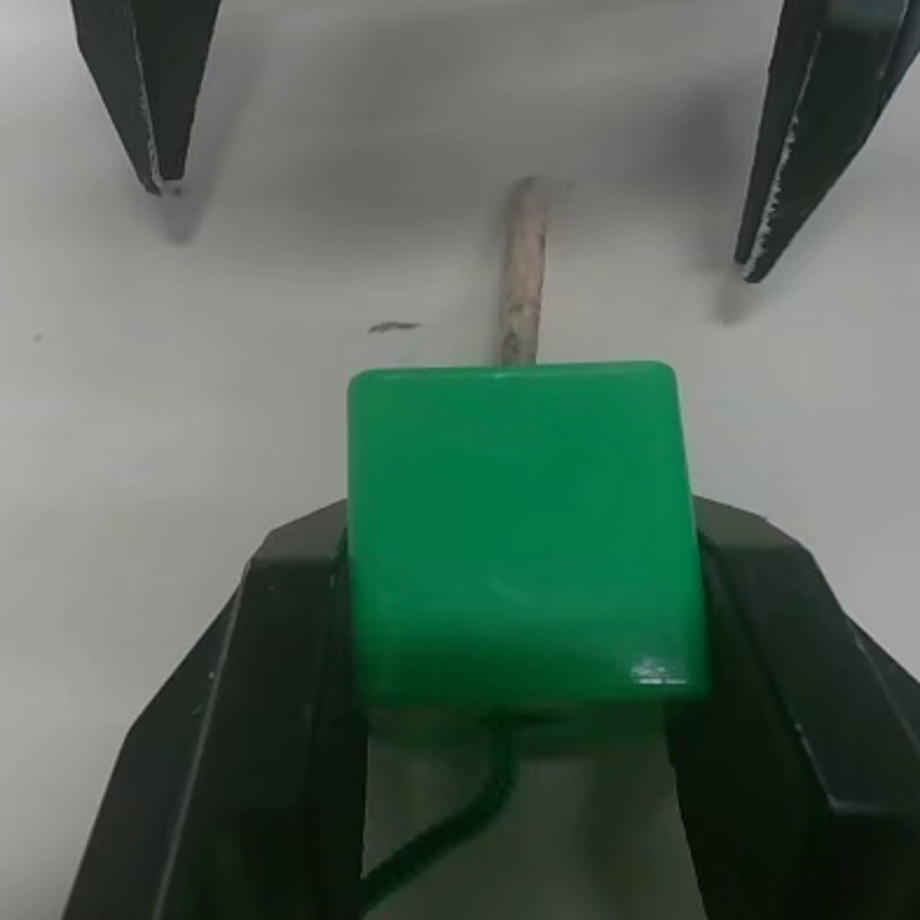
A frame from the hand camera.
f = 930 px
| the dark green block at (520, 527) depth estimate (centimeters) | 7 |
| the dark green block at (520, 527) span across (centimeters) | 3 |
